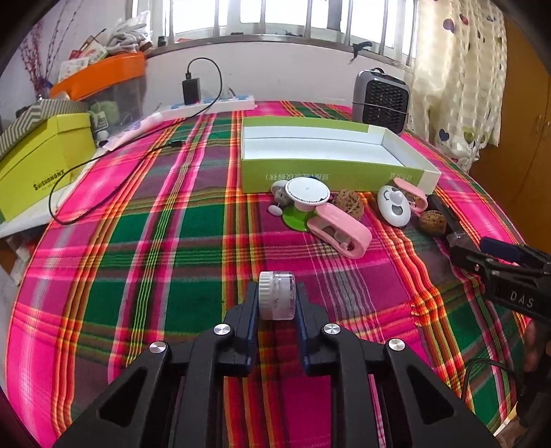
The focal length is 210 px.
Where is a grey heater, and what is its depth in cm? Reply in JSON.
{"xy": [381, 97], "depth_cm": 29.3}
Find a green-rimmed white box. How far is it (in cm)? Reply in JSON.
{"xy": [347, 154], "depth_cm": 27.2}
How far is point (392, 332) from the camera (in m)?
0.108
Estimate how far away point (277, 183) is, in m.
0.175
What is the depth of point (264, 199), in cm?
19.2
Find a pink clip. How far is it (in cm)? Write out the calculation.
Position in the image: (331, 216)
Endpoints: (315, 213), (366, 249)
Apparent size = √((366 − 315)² + (249 − 213)²) = 62 px
Real size ≈ 4.3 cm
Depth = focal length × real size ÷ apparent size = 210 × 4.3 ÷ 62 = 14.6 cm
